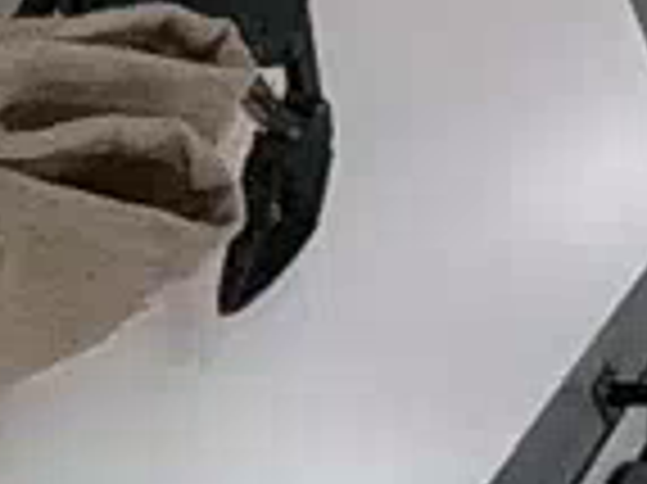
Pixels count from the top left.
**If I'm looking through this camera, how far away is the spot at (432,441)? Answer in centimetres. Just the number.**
54.6

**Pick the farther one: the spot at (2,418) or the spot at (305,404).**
spot at (305,404)

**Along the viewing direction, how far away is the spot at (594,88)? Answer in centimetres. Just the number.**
72.2

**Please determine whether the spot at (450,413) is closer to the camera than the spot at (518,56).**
Yes

